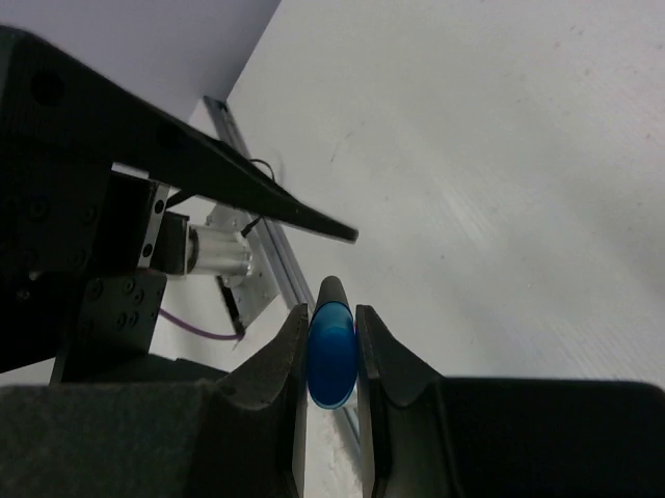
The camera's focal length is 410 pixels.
<question>distance from camera to the spot at (217, 22)? Report lengths in centimeters.</question>
<answer>59.1 cm</answer>
<question>What's nearer the camera in this picture, the spot at (131, 427) or the spot at (62, 349)?</question>
<answer>The spot at (131, 427)</answer>
<question>please estimate depth for the spot at (77, 170)
Report lengths in centimeters.</question>
<answer>12.0 cm</answer>
